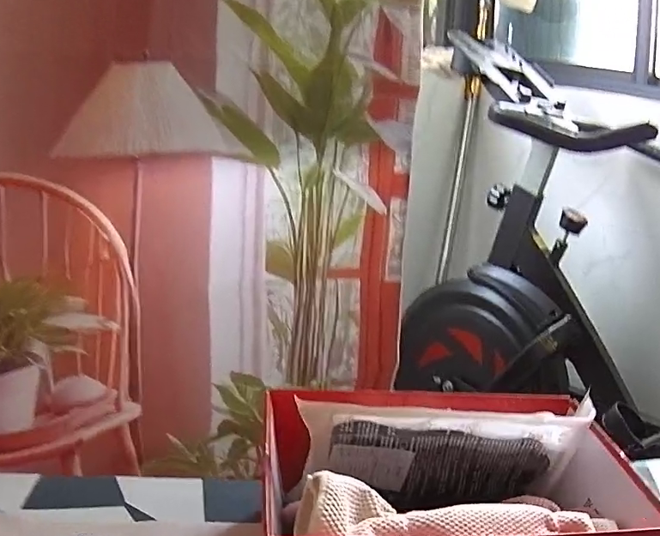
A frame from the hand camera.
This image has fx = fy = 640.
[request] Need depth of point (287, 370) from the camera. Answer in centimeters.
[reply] ~105.0 centimeters
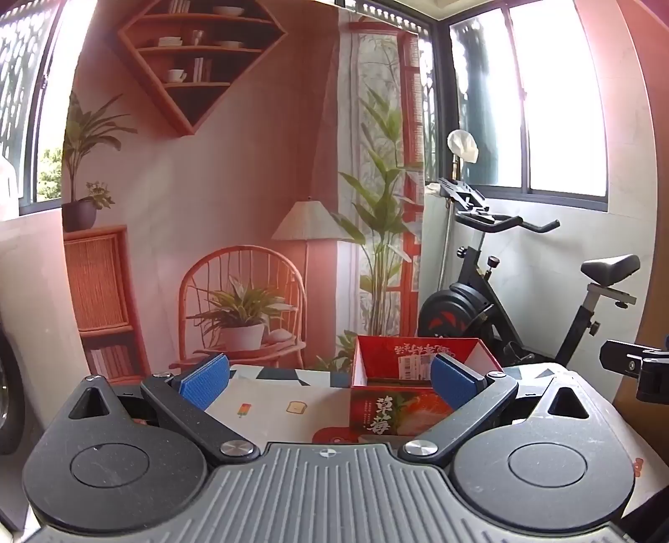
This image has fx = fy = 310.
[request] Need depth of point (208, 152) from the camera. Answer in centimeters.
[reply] ~79.4 centimeters
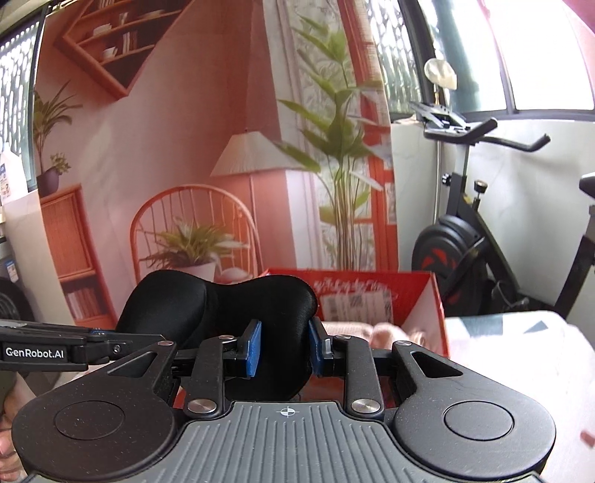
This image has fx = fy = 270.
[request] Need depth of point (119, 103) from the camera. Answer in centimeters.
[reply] ~66.7 centimeters
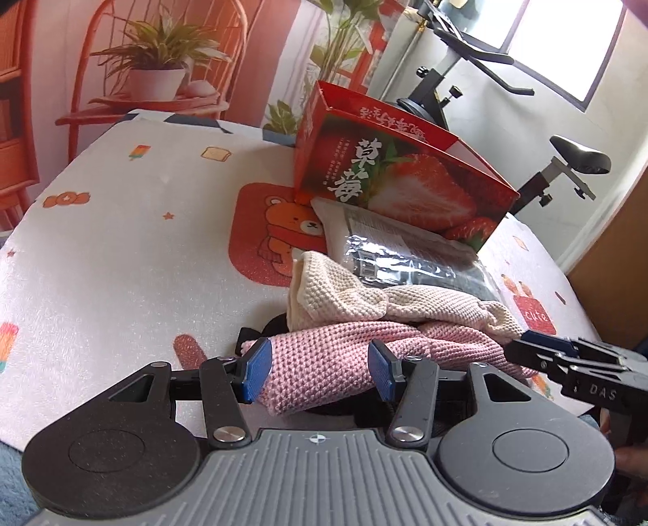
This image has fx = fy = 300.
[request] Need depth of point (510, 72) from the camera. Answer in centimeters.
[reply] ~94.2 centimeters
